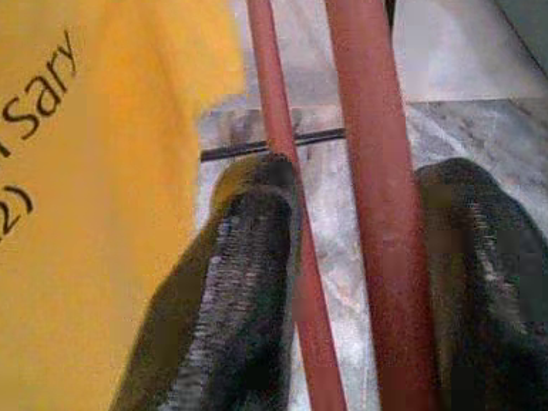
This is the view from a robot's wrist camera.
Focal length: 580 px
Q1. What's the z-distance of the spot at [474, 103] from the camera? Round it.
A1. about 101 centimetres

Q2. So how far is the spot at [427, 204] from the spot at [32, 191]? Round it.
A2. about 22 centimetres

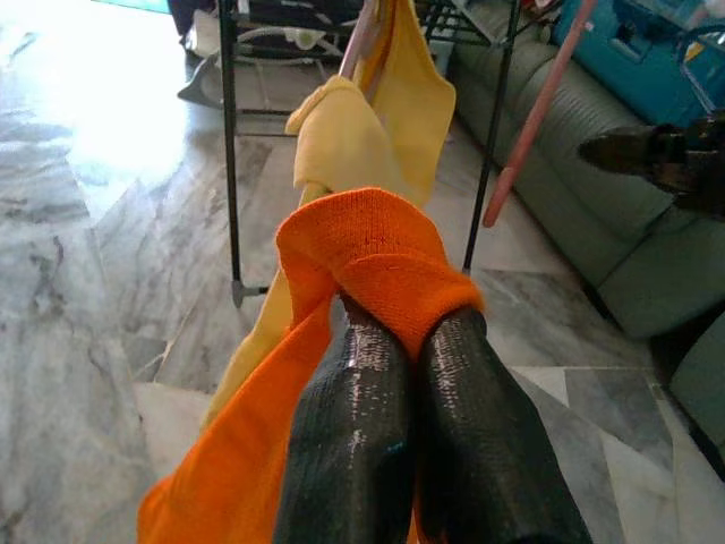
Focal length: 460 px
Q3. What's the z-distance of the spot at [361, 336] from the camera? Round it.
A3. about 7 centimetres

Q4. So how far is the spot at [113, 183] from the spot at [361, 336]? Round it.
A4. about 133 centimetres

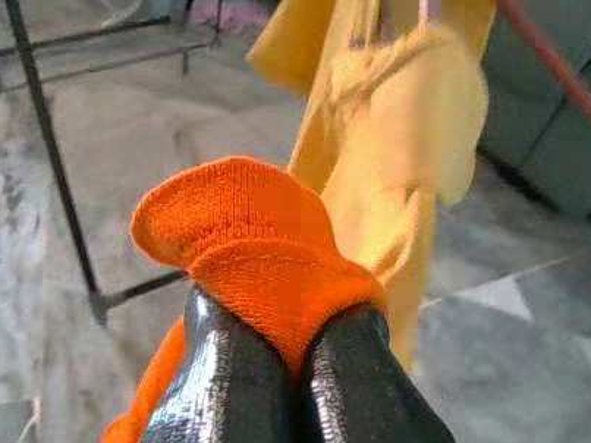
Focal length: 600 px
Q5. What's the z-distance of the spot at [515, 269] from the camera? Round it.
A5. about 120 centimetres

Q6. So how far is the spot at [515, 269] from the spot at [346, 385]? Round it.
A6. about 121 centimetres

